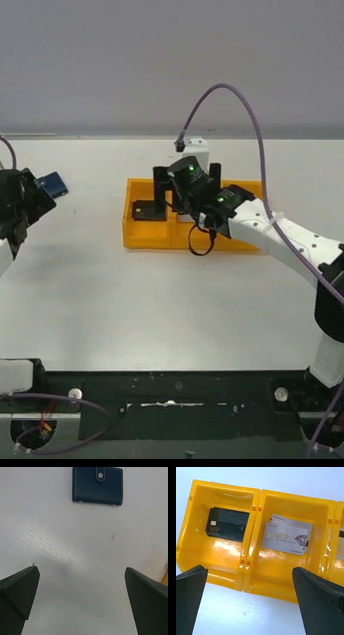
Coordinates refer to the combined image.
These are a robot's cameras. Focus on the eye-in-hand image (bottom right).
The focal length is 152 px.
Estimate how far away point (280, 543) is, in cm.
30.9
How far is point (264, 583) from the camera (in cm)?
29.4
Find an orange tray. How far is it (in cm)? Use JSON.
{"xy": [220, 573], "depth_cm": 29.3}
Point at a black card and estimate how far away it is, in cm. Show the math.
Location: (228, 524)
Opposite edges: (224, 538), (229, 509)
Span in the image = √((229 − 224)² + (538 − 509)²) = 29 px
Physical span ≈ 6.0 cm
Depth = focal length × physical span / span in the image = 152 × 6.0 / 29 = 31.4 cm
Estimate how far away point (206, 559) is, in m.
0.322
